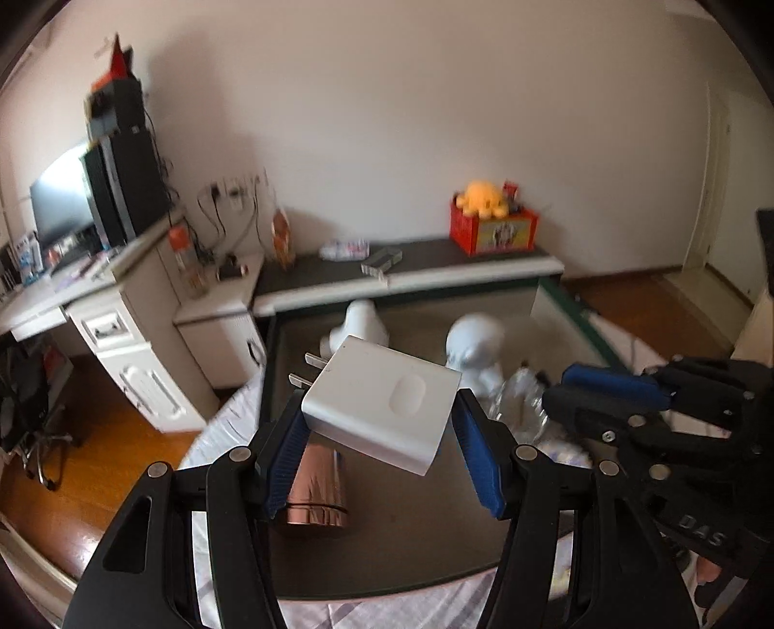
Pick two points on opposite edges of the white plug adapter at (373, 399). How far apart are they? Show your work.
Real size ≈ 4.7 cm
Endpoints: (316, 378), (446, 427)
Apparent size = √((446 − 316)² + (427 − 378)²) = 139 px
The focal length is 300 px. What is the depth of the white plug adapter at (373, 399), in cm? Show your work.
Distance from the camera = focal length × real size / apparent size = 300 × 4.7 / 139 = 10.1 cm
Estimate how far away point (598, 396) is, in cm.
10.2
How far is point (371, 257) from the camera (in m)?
1.085
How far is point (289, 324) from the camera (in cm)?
25.9
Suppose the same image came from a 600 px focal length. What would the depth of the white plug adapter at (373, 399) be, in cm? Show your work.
Distance from the camera = focal length × real size / apparent size = 600 × 4.7 / 139 = 20.3 cm
